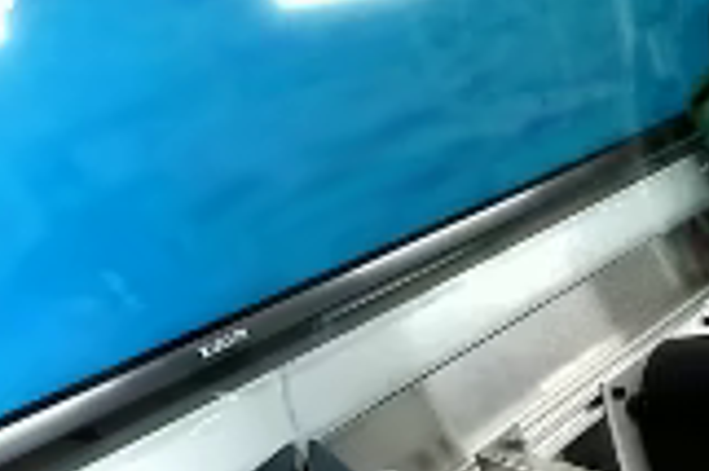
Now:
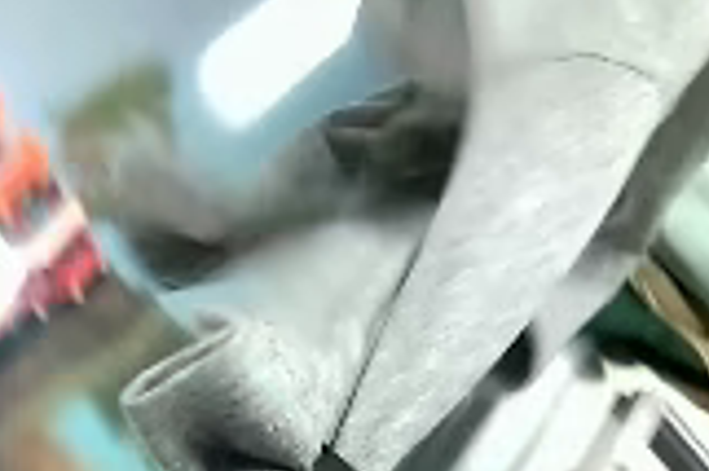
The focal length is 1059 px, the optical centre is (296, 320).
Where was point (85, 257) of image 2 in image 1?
out of view
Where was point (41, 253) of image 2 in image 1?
out of view
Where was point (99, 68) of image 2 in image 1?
out of view
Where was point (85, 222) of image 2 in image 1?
out of view
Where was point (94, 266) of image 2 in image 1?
out of view
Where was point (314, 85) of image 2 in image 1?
out of view
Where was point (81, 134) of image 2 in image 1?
out of view
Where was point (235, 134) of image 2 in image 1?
out of view
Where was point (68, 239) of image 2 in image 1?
out of view
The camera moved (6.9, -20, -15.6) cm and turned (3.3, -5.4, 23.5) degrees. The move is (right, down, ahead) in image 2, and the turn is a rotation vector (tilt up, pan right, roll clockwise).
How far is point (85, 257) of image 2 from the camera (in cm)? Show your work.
Same point in image 1: out of view, so can't triangulate
Depth ≈ 68.3 cm
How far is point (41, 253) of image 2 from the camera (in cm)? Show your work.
Same point in image 1: out of view, so can't triangulate
Depth ≈ 66.5 cm
